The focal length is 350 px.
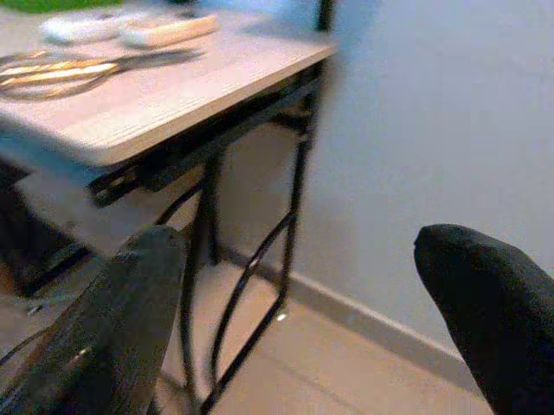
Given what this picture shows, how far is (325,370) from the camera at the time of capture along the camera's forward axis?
856mm

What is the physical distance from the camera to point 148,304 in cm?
6.9

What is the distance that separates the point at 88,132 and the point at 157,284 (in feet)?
0.72

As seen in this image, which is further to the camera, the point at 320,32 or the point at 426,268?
the point at 320,32

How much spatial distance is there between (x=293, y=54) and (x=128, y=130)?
0.27 metres

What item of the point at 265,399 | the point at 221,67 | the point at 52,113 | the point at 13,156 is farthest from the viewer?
the point at 265,399

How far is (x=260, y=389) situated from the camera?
81.6 centimetres

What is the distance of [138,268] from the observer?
0.232ft

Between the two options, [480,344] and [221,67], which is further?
[221,67]

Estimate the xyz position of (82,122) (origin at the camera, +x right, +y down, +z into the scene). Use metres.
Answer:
(-0.146, -0.061, 0.261)

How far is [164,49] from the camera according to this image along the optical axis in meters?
0.41

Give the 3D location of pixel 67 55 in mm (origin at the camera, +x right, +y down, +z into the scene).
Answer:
(-223, -157, 371)

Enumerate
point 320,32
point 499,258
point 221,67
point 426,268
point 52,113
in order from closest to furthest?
point 499,258
point 426,268
point 52,113
point 221,67
point 320,32

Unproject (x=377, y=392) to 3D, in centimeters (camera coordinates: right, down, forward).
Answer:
(23.5, 44.2, 81.9)

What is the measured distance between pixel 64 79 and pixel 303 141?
0.41 m

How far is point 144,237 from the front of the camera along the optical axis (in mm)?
85

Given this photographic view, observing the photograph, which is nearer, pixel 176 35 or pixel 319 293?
pixel 176 35

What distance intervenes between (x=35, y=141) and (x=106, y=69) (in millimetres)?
101

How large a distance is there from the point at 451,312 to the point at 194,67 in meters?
0.37

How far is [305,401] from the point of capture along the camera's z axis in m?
0.80

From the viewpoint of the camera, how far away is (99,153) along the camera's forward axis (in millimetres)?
239

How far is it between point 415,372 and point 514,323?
932 millimetres

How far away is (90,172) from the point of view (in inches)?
11.69
